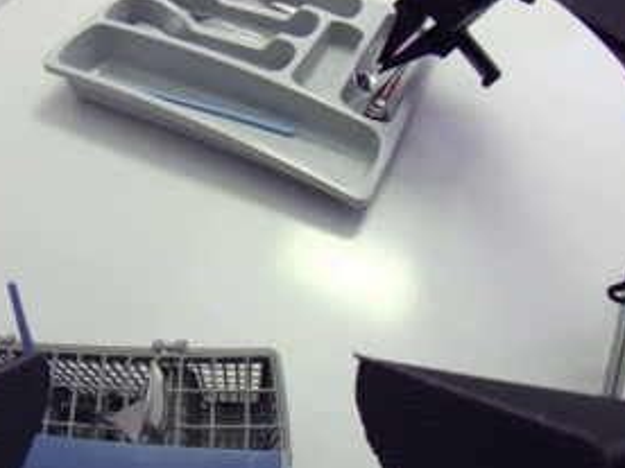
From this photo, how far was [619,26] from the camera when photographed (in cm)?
183.5

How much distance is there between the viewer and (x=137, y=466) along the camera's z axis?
0.463 ft

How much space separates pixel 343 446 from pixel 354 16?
478mm

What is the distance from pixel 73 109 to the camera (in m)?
0.502

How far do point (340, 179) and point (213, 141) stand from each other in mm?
124

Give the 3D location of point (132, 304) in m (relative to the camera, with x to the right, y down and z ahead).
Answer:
(-0.145, 0.058, 0.395)

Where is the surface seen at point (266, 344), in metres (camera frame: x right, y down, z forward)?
(-0.034, 0.085, 0.389)

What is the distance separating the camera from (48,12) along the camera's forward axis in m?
0.600

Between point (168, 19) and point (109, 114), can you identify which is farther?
point (168, 19)

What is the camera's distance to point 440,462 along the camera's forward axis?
0.077m

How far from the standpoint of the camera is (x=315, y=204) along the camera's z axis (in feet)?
1.515

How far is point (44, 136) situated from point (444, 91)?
0.445m

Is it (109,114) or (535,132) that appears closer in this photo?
(109,114)

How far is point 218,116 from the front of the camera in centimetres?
50.5

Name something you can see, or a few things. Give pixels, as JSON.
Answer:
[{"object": "silver utensil", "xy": [152, 405]}, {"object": "thin blue stick", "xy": [19, 313]}]

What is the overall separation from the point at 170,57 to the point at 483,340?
0.409m

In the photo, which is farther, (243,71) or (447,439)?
(243,71)

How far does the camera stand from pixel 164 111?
1.444 ft
